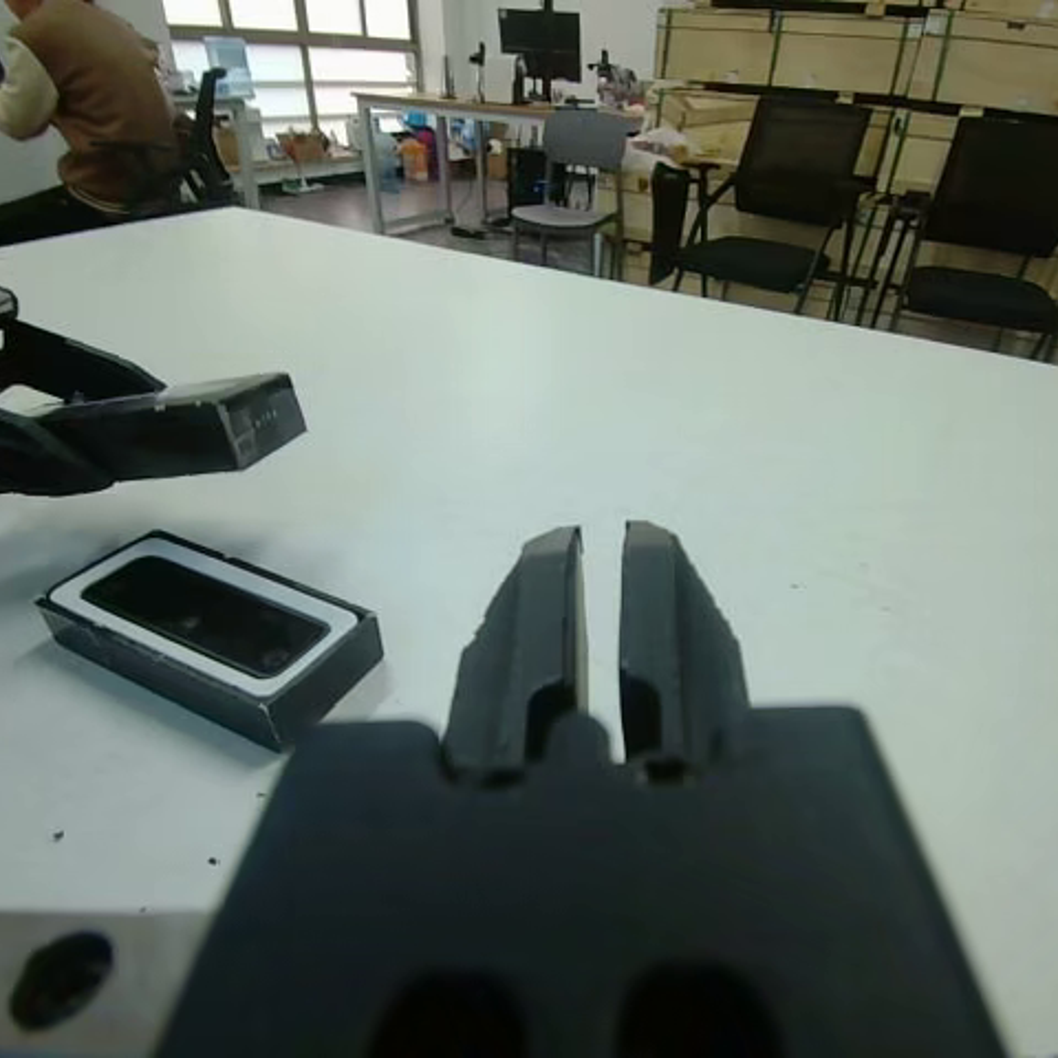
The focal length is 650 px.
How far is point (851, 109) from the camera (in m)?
2.248
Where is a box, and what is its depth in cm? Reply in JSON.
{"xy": [265, 706], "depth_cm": 19.1}
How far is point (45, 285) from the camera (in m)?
0.597
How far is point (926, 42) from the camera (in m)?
2.199
